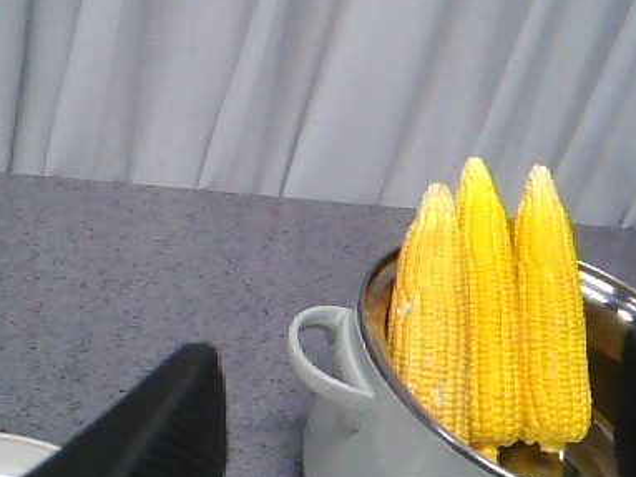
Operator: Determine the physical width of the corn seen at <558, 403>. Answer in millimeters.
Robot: 41mm
